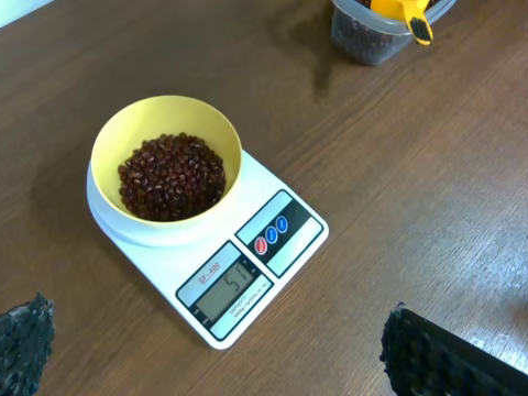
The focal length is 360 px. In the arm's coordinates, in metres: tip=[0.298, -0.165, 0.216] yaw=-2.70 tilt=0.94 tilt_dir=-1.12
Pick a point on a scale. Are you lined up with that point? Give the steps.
Scale: pixel (219, 267)
Going straight down, the gripper lands at: (222, 364)
Gap right in the picture ≈ -0.004 m
Gap up in the picture ≈ 0.076 m
Picture right, in the arm's axes = (cos(yaw), sin(yaw)) = (cos(-2.70), sin(-2.70)) = (-0.904, -0.427)
Picture up, in the arm's axes = (-sin(yaw), cos(yaw)) = (0.427, -0.904)
Move = gap right * picture right + gap up * picture up = -0.004 * (-0.904, -0.427) + 0.076 * (0.427, -0.904) = (0.036, -0.067) m
Goal = tip + move = (0.298, -0.165) + (0.036, -0.067) = (0.334, -0.232) m
Length of the move = sqrt(0.036^2 + (-0.067)^2) = 0.076 m
Lined up (within 0.02 m)? 0.076 >= 0.02, so no
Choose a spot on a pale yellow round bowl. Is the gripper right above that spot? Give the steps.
Pale yellow round bowl: pixel (171, 114)
Going straight down, the gripper lands at: (222, 364)
Gap right in the picture ≈ -0.049 m
Gap up in the picture ≈ 0.200 m
Picture right, in the arm's axes = (cos(yaw), sin(yaw)) = (cos(-2.70), sin(-2.70)) = (-0.904, -0.427)
Picture up, in the arm's axes = (-sin(yaw), cos(yaw)) = (0.427, -0.904)
Move = gap right * picture right + gap up * picture up = -0.049 * (-0.904, -0.427) + 0.200 * (0.427, -0.904) = (0.130, -0.160) m
Goal = tip + move = (0.298, -0.165) + (0.130, -0.160) = (0.428, -0.325) m
Length of the move = sqrt(0.130^2 + (-0.160)^2) = 0.206 m
Lined up (within 0.02 m)? 0.206 >= 0.02, so no
